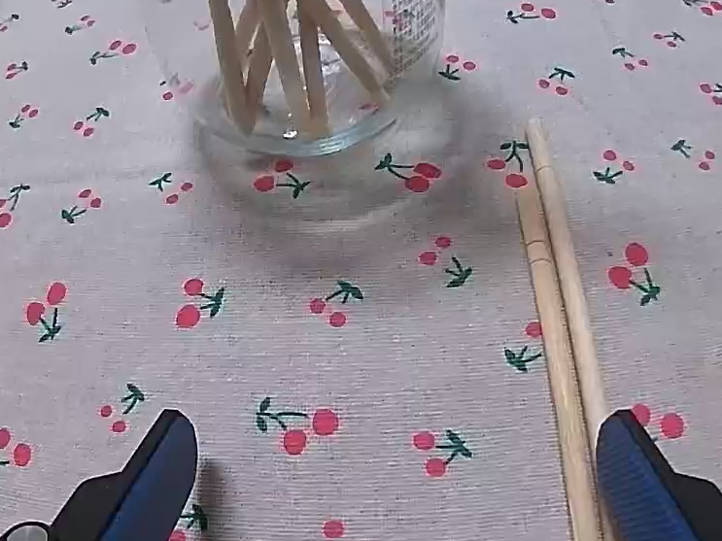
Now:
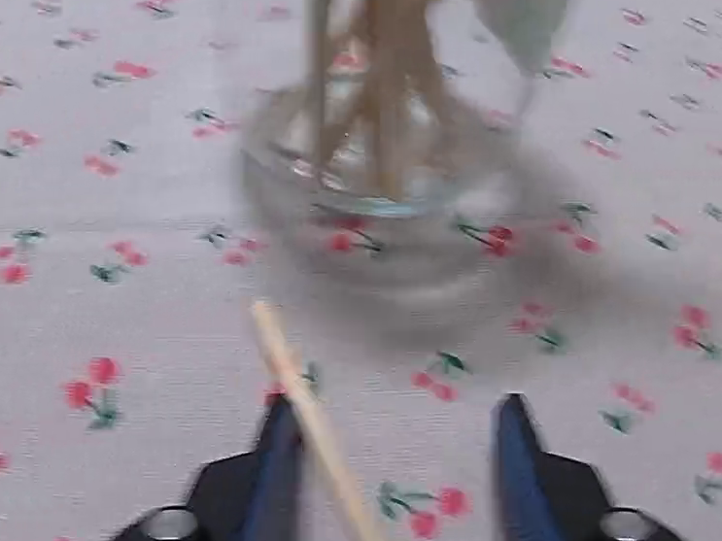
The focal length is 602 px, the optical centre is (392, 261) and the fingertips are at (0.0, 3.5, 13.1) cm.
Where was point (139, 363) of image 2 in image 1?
[85, 286]
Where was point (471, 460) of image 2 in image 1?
[349, 383]
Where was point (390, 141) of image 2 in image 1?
[290, 82]
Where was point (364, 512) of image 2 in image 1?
[238, 429]
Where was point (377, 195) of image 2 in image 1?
[303, 139]
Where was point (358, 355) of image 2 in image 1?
[262, 281]
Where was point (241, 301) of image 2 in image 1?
[173, 234]
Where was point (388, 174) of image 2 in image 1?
[299, 115]
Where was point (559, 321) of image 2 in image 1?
[469, 253]
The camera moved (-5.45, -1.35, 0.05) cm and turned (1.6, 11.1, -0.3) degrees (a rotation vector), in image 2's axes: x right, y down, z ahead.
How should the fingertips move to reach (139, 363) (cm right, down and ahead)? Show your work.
Same point in image 1: (85, 286)
Lens distortion: too large to triangulate
Depth by eye ≈ 13.3 cm
Right of the camera ≈ -6.0 cm
Down from the camera ≈ 2.5 cm
Offset = (right, down, depth) - fingertips = (-6.0, 2.5, 13.3) - (0.0, 3.5, 13.1) = (-6.0, -1.0, 0.2) cm
Between the fingers? no
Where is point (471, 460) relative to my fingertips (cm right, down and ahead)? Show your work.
Same point in image 1: (349, 383)
Lens distortion: small
Without the rotation = (349, 383) rotated by (-1.6, -11.1, 0.3) degrees = (227, 405)
Disparity in x = 227 - 471 = -244 px
Pixels from centre = 227 - 392 = -165 px
Depth = (focal length * move right - pixels from centre * move ahead) / disparity = (602 * (-5.45) - (-165) * 0.05) / (-244) = (-3280.9 - (-8.25)) / (-244) = -3272.65 / (-244) = 13.4 cm
Right of the camera ≈ 1.8 cm
Down from the camera ≈ 4.6 cm
Offset = (right, down, depth) - fingertips = (1.8, 4.6, 13.4) - (0.0, 3.5, 13.1) = (1.8, 1.1, 0.3) cm
Between the fingers? maybe
